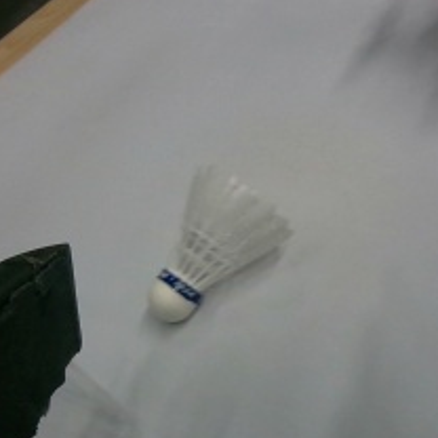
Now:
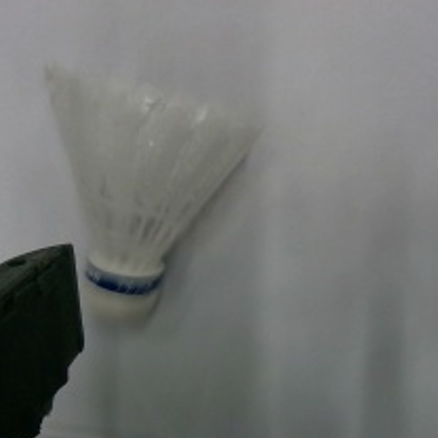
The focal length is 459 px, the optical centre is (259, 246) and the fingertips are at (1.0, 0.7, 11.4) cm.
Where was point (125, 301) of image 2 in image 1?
[174, 296]
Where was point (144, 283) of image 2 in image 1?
[191, 289]
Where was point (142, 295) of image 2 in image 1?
[186, 296]
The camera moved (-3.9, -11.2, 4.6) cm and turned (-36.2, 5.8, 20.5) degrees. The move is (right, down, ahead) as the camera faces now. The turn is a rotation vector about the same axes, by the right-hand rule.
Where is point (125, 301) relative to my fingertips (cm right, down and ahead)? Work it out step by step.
Same point in image 1: (174, 296)
Lens distortion: small
With the camera's turn undone = (174, 296) rotated by (36.2, -5.8, -20.5) degrees = (79, 29)
Shift in y = 29 - 301 = -272 px
Pixels from centre = 29 - 246 = -217 px
Depth = (focal length * move down - pixels from centre * move ahead) / shift = (459 * (-11.2) - (-217) * 4.6) / (-272) = (-5140.8 - (-998.2)) / (-272) = -4142.6 / (-272) = 15.2 cm
Right of the camera = (x - centre x) * depth / focal length = (125 - 259) * 15.2 / 459 = -4.4 cm
Down from the camera = (y - centre y) * depth / focal length = (301 - 246) * 15.2 / 459 = 1.8 cm
From the fingertips = (right, down, depth) - fingertips = (-4.4, 1.8, 15.2) - (1.0, 0.7, 11.4) = (-5.4, 1.1, 3.8) cm
Would the fingertips close on that exact spot? no
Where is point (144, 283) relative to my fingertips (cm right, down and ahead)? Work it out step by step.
Same point in image 1: (191, 289)
Lens distortion: small
With the camera's turn undone = (191, 289) rotated by (36.2, -5.8, -20.5) degrees = (93, 14)
Shift in y = 14 - 283 = -269 px
Pixels from centre = 14 - 246 = -232 px
Depth = (focal length * move down - pixels from centre * move ahead) / shift = (459 * (-11.2) - (-232) * 4.6) / (-269) = (-5140.8 - (-1067.2)) / (-269) = -4073.6 / (-269) = 15.1 cm
Right of the camera = (x - centre x) * depth / focal length = (144 - 259) * 15.1 / 459 = -3.8 cm
Down from the camera = (y - centre y) * depth / focal length = (283 - 246) * 15.1 / 459 = 1.2 cm
From the fingertips = (right, down, depth) - fingertips = (-3.8, 1.2, 15.1) - (1.0, 0.7, 11.4) = (-4.8, 0.5, 3.7) cm
Would the fingertips close on that exact spot? no
